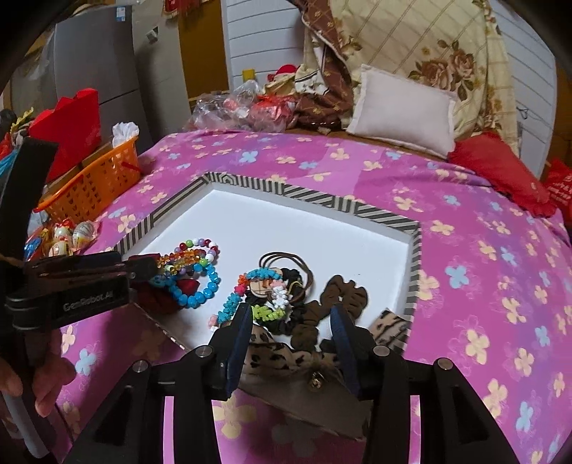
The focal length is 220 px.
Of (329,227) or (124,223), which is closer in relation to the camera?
(329,227)

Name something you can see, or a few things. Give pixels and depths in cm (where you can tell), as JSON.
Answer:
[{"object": "dark scrunchie", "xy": [293, 277], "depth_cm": 20.5}, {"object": "orange basket", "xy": [93, 186]}, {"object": "leopard bow", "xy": [282, 352], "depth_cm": 14.0}, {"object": "brown scrunchie", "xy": [343, 296], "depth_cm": 18.4}]

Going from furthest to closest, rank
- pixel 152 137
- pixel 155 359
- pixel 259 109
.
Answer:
1. pixel 152 137
2. pixel 259 109
3. pixel 155 359

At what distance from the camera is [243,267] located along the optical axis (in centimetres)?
23.6

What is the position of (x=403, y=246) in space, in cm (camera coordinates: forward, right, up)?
(24.2, 14.0, 0.8)

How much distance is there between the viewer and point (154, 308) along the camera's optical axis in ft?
0.58

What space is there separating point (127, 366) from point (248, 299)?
14.8 cm

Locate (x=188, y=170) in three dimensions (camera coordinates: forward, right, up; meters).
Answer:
(0.447, -0.228, 0.191)

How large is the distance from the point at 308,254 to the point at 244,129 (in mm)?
648

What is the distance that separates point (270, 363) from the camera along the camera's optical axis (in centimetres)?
14.2

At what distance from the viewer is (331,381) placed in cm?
14.3

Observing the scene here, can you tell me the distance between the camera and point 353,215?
0.26 metres

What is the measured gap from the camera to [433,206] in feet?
1.01

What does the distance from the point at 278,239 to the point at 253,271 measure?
2.81 inches

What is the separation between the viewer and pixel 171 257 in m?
0.23

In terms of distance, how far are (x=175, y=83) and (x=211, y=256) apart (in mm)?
1469

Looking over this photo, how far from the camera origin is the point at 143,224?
0.26 meters
